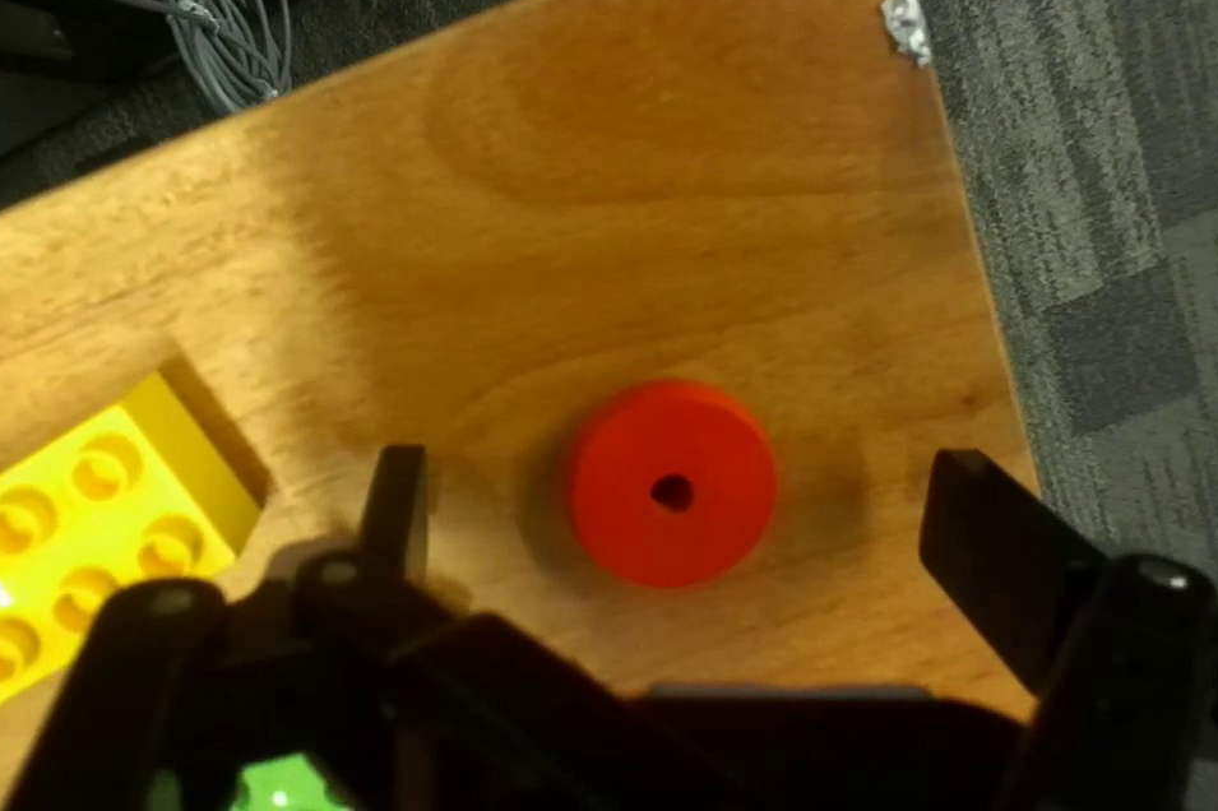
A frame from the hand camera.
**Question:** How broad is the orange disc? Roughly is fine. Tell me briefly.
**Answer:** Just about 4 centimeters.

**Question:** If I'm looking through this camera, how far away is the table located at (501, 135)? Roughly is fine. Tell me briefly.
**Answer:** I'd estimate 15 centimeters.

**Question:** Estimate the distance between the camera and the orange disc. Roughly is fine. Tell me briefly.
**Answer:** Its depth is about 16 centimeters.

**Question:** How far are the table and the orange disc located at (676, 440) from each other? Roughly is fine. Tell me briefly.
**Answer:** Looks like 6 centimeters.

